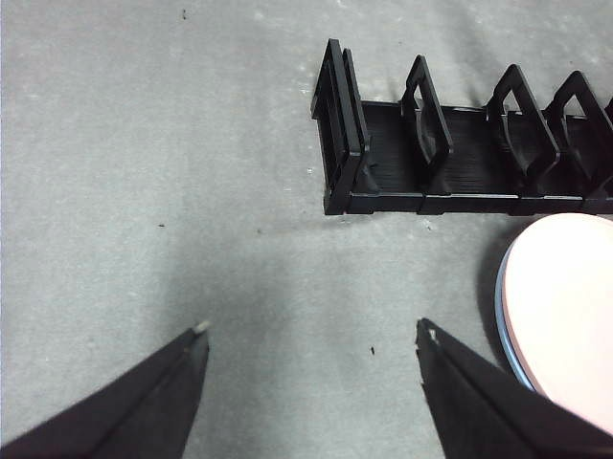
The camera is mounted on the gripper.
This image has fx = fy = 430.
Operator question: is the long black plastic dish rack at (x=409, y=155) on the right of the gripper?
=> yes
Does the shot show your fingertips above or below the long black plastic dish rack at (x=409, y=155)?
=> Below.
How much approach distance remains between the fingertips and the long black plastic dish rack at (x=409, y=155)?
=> 11.6 in forward.
